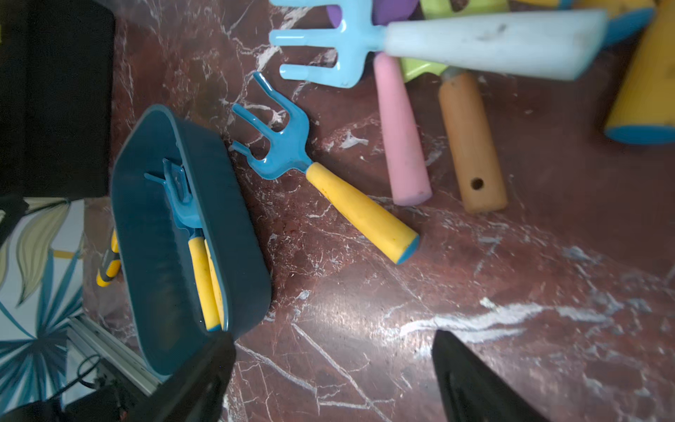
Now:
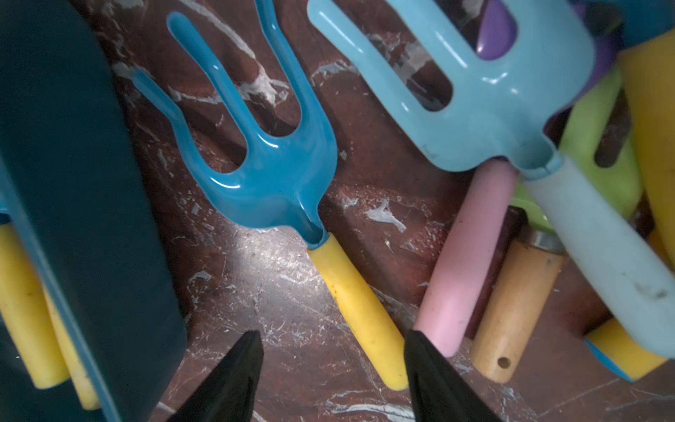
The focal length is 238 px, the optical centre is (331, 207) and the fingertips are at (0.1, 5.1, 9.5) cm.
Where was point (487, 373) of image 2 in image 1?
[472, 207]
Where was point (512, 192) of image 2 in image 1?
[393, 66]
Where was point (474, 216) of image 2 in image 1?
[380, 95]
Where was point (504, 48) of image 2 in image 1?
[341, 16]
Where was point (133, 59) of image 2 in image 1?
[233, 140]
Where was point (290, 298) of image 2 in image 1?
[320, 231]
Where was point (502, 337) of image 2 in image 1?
[463, 163]
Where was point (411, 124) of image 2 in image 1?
[331, 79]
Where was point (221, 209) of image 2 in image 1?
[266, 180]
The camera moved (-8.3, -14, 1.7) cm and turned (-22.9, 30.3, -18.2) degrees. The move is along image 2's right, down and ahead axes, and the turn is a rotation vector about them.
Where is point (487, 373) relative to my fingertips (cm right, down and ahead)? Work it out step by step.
In image 1: (472, 207)
Lens distortion: small
With the camera's turn undone = (472, 207) rotated by (22.9, -30.3, 18.2) degrees = (344, 136)
Shift in y = 136 − 373 = -237 px
Pixels from centre = 136 − 207 = -71 px
Depth = (focal length × move down − pixels from centre × move ahead) ÷ shift = (238 × (-14) − (-71) × 1.7) ÷ (-237) = (-3332 − (-120.7)) ÷ (-237) = -3211.3 ÷ (-237) = 13.5 cm
Right of the camera ≈ 8.9 cm
Down from the camera ≈ 8.9 cm
From the fingertips = (right, down, depth) − fingertips = (8.9, 8.9, 13.5) − (0.1, 5.1, 9.5) = (8.8, 3.8, 4.0) cm
If I closed now, would that point be between the fingertips? no
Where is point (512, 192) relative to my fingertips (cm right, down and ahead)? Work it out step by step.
In image 1: (393, 66)
Lens distortion: small
With the camera's turn undone = (393, 66) rotated by (22.9, -30.3, 18.2) degrees = (338, -78)
Shift in y = -78 − 192 = -270 px
Pixels from centre = -78 − 207 = -285 px
Depth = (focal length × move down − pixels from centre × move ahead) ÷ shift = (238 × (-14) − (-285) × 1.7) ÷ (-270) = (-3332 − (-484.5)) ÷ (-270) = -2847.5 ÷ (-270) = 10.5 cm
Right of the camera = (x − centre x) × depth ÷ focal length = (512 − 331) × 10.5 ÷ 238 = 8.0 cm
Down from the camera = (y − centre y) × depth ÷ focal length = (192 − 207) × 10.5 ÷ 238 = -0.7 cm
From the fingertips = (right, down, depth) − fingertips = (8.0, -0.7, 10.5) − (0.1, 5.1, 9.5) = (7.9, -5.8, 1.0) cm
If I closed now, would that point be between the fingertips? no
